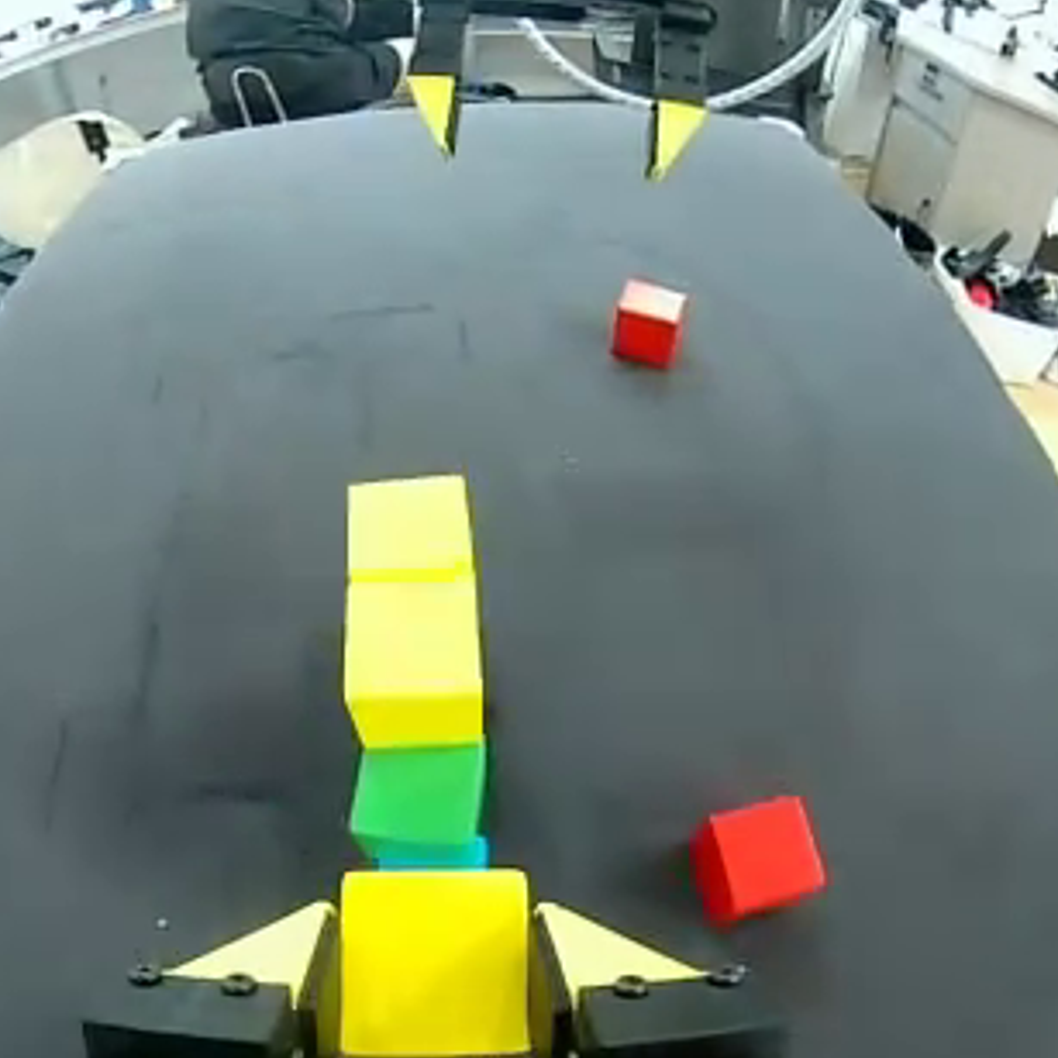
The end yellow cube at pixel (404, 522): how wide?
approx. 29 millimeters

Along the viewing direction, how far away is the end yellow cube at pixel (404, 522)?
approx. 181 millimeters

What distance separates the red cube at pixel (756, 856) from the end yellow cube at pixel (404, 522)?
approx. 137 millimeters

